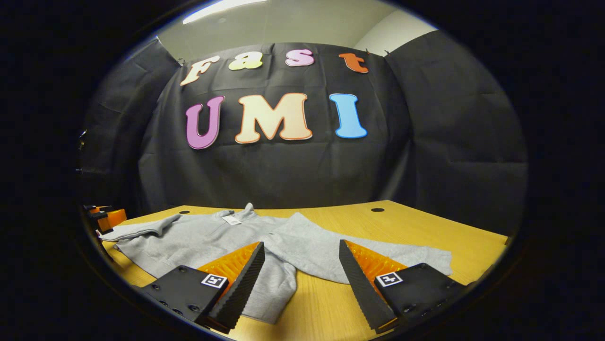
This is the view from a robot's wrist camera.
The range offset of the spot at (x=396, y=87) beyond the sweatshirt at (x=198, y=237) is 46 cm.
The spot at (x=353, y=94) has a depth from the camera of 74 cm.
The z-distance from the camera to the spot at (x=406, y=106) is 76 cm.
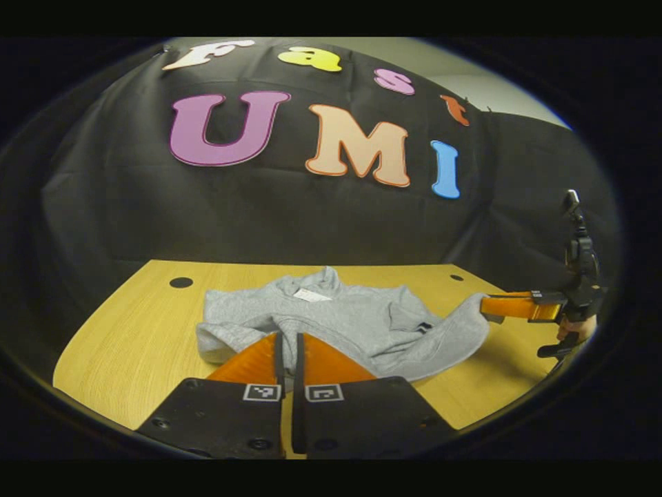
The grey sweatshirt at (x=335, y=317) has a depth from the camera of 42 cm.
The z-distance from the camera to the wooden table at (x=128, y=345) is 20 cm.
